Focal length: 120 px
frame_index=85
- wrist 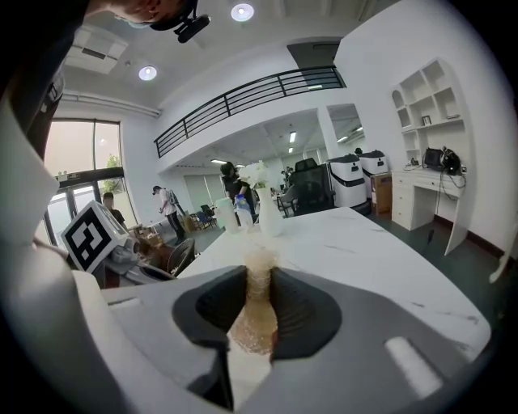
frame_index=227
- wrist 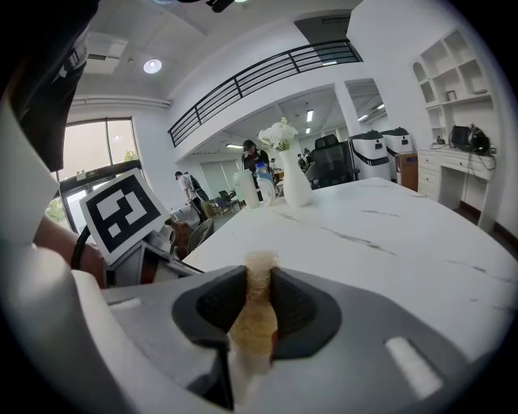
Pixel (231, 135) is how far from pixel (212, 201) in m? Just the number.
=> 2.68
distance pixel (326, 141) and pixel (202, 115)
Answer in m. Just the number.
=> 3.50
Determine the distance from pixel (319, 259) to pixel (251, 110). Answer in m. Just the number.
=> 3.20
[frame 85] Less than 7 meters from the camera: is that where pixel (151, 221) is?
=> Yes
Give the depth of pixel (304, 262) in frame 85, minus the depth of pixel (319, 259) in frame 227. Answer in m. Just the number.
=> 0.12
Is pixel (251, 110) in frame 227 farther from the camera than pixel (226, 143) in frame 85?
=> No
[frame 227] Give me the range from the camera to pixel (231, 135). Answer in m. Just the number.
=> 3.90
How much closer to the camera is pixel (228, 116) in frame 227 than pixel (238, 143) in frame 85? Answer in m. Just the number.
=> 1.33
